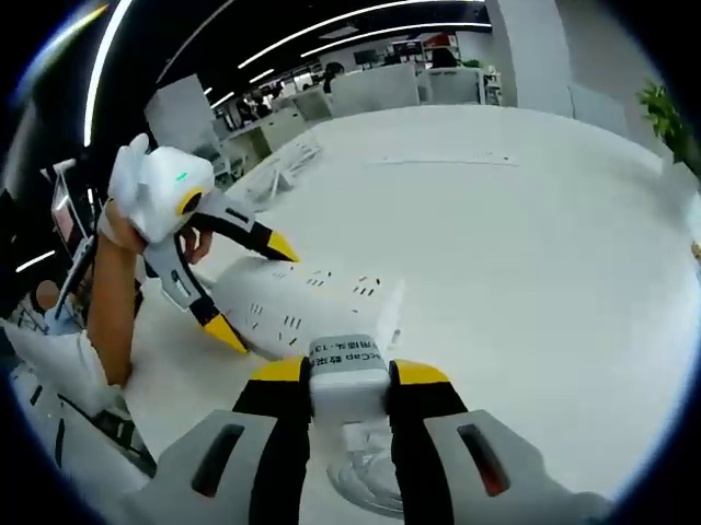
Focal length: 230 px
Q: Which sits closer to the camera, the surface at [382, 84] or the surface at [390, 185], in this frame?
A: The surface at [390, 185].
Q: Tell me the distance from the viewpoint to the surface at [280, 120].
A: 245 cm.
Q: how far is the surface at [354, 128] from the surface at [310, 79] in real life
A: 455 cm.
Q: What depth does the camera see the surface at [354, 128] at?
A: 68 cm.
